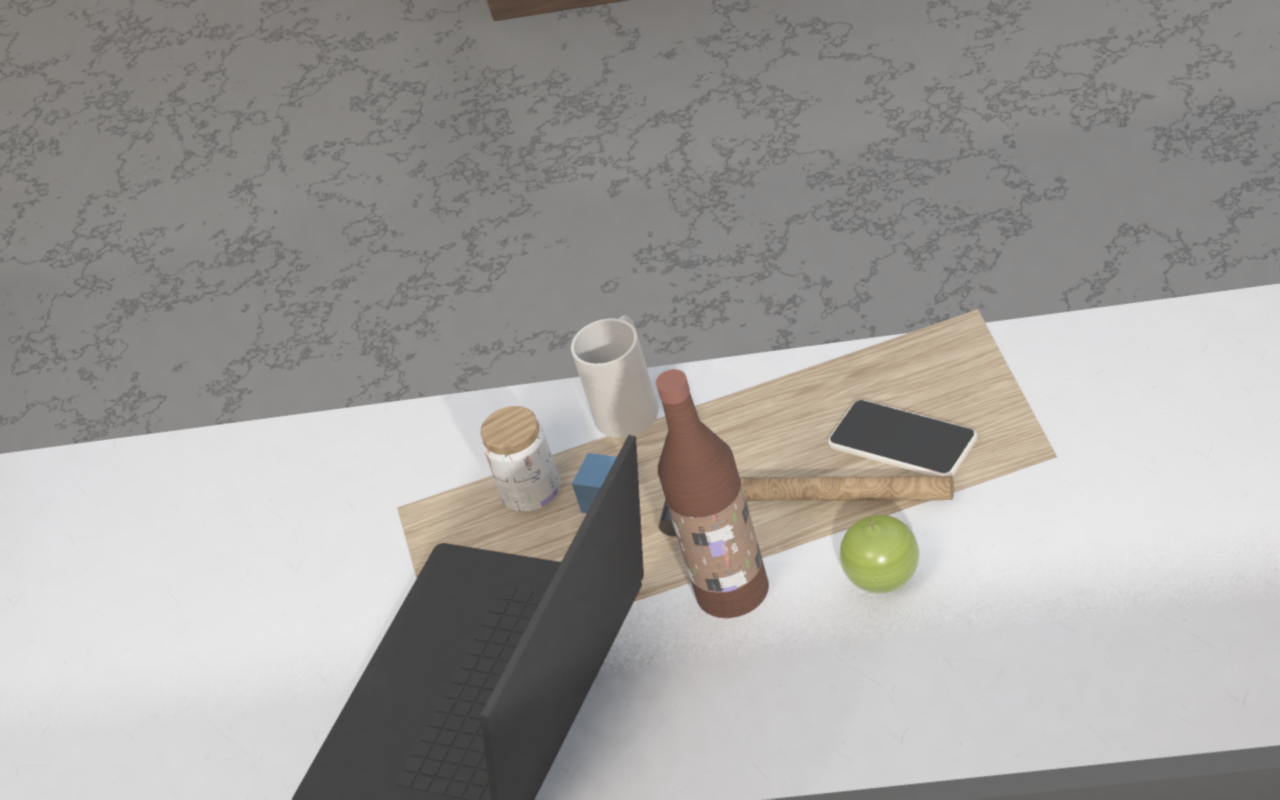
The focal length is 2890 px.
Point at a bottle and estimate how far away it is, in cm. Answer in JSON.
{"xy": [708, 508], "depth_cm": 280.1}
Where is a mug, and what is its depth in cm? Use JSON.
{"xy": [615, 377], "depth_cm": 306.9}
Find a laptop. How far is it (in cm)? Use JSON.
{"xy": [465, 652], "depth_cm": 293.9}
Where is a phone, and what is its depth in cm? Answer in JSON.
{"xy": [902, 439], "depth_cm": 302.5}
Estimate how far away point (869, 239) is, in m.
4.226
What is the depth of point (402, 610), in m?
3.001
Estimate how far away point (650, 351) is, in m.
4.156
